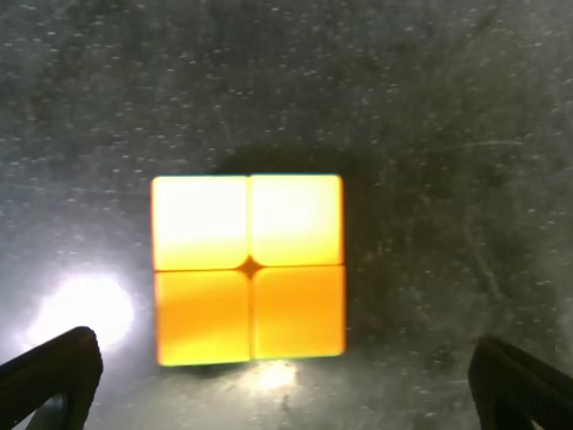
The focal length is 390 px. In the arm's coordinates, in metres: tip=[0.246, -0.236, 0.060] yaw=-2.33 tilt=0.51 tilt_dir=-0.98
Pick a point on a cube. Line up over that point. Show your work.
Cube: at (248, 268)
Spot straight below the gripper: (284, 332)
Gap right in the image ~ -0.009 m
Gap up in the image ~ 0.017 m
Image right, in the arm's axes = (cos(yaw), sin(yaw)) = (cos(-2.33), sin(-2.33)) = (-0.688, -0.725)
Image up, in the arm's axes = (-sin(yaw), cos(yaw)) = (0.725, -0.688)
Move = gap right * image right + gap up * image up = -0.009 * (-0.688, -0.725) + 0.017 * (0.725, -0.688) = (0.019, -0.005) m
Goal = tip + move = (0.246, -0.236) + (0.019, -0.005) = (0.265, -0.241) m
Distance to move = sqrt(0.019**2 + (-0.005)**2) = 0.01965 m
Lined up before moving (within 0.02 m)? 0.01965 < 0.02, so yes
